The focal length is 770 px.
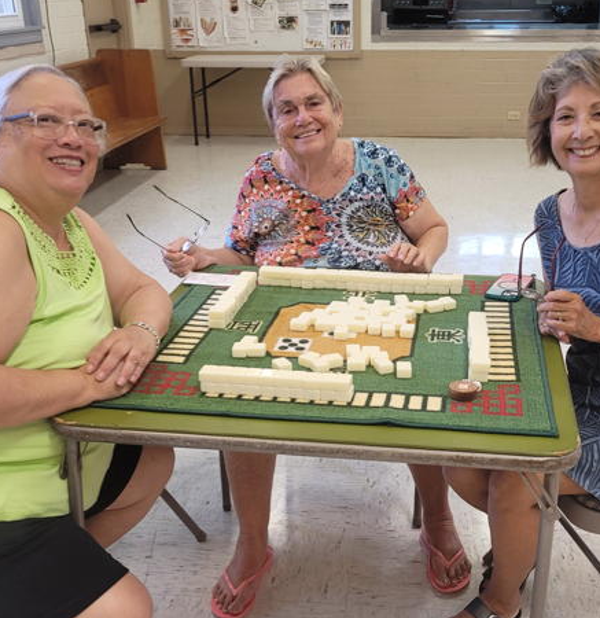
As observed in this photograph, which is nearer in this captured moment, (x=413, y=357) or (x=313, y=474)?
(x=413, y=357)

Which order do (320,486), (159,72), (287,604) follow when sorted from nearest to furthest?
(287,604) < (320,486) < (159,72)

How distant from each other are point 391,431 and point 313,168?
112 cm

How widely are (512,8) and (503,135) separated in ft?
5.28

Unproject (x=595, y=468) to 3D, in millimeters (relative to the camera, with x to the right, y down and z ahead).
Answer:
(595, 322, 1519)

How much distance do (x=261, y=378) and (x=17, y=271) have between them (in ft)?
1.47

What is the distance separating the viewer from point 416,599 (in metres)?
1.91

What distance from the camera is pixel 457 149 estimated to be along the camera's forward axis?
23.7ft

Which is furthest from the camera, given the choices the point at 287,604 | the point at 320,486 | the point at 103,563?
the point at 320,486

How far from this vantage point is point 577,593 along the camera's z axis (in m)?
1.90

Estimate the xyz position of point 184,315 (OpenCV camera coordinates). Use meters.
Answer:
(-0.26, 0.01, 1.73)

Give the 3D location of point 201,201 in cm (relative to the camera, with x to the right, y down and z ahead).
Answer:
(-72, -79, 567)

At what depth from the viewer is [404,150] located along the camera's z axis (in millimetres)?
7215

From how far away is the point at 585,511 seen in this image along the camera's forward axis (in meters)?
1.48

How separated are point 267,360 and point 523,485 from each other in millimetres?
578

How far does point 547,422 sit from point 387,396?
271 millimetres

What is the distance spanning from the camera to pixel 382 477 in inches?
95.5

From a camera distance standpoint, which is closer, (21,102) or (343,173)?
(21,102)

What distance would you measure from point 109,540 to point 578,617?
3.69 feet

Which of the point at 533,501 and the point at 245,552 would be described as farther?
the point at 245,552

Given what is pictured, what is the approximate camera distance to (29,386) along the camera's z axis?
1283 millimetres

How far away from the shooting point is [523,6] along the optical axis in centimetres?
819

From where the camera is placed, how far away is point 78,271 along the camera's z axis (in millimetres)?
1539
